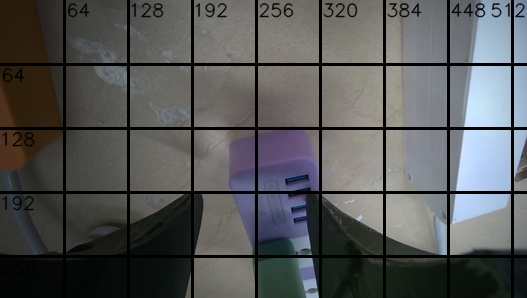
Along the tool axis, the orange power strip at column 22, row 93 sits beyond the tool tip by 1.6 cm.
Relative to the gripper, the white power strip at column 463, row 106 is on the right.
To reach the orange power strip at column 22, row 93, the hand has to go left.
